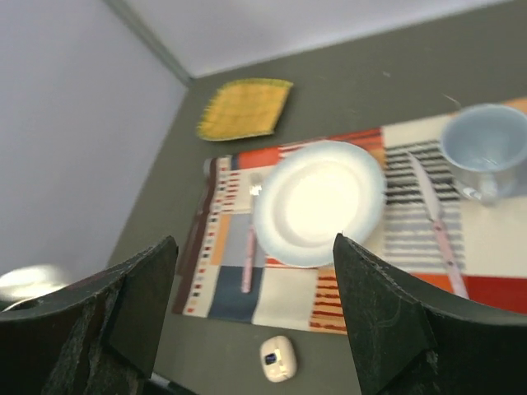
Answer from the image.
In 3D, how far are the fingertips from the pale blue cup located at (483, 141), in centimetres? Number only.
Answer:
35.3
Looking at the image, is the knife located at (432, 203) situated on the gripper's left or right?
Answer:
right
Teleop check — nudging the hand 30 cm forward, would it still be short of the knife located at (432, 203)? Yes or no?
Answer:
No.
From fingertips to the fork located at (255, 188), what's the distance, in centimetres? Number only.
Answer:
44.8
